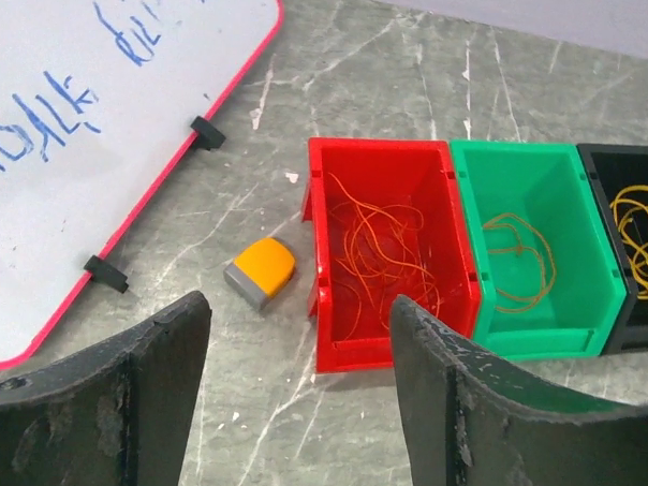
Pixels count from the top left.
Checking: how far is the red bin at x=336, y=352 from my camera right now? around 344 millimeters
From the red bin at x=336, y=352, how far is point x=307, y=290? around 78 millimeters
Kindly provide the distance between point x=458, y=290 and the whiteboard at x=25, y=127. around 331 millimeters
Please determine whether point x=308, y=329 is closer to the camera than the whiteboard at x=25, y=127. no
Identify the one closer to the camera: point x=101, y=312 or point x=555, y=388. point x=555, y=388
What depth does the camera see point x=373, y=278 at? around 413 millimeters
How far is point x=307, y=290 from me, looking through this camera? around 407 millimeters
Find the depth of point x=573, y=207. around 403 millimeters
